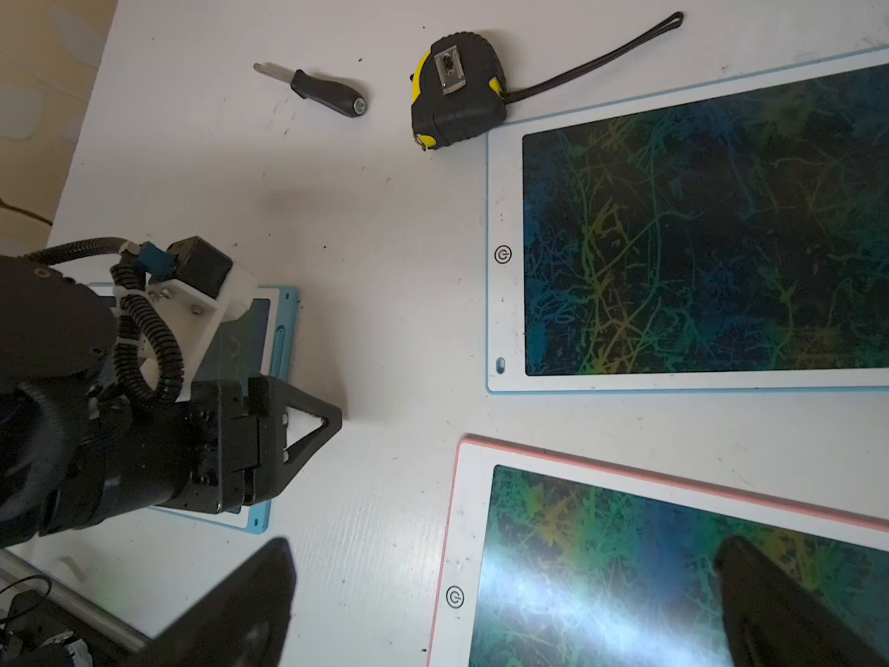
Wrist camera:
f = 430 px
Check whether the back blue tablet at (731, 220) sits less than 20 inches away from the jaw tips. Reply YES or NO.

YES

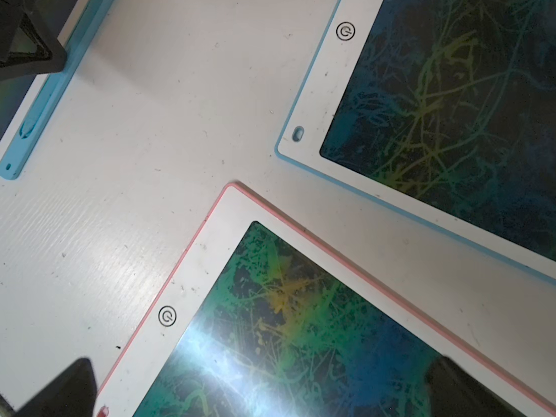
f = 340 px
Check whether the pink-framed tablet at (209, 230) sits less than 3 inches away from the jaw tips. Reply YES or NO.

NO

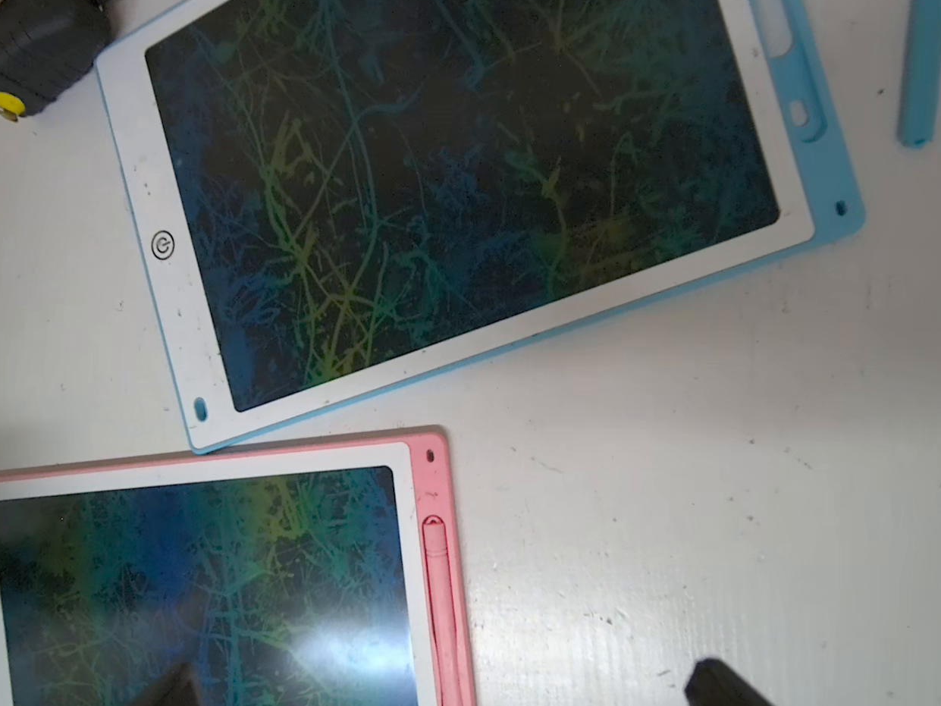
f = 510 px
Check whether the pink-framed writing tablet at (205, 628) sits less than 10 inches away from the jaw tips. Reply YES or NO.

YES

